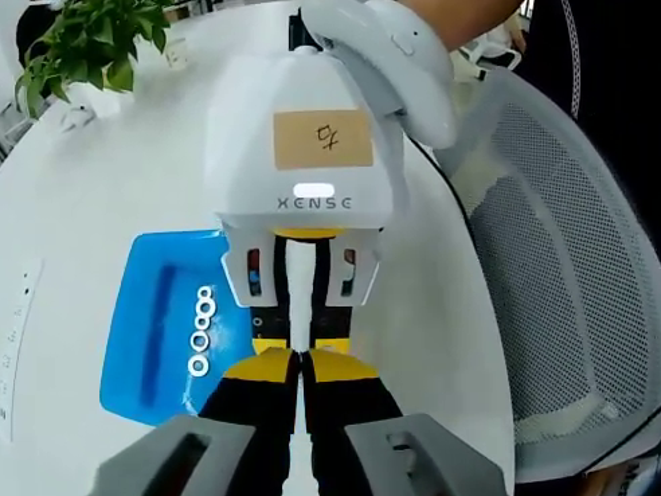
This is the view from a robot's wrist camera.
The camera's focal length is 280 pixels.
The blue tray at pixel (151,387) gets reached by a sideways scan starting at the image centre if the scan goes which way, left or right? left
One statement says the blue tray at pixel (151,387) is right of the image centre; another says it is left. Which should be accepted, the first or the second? the second
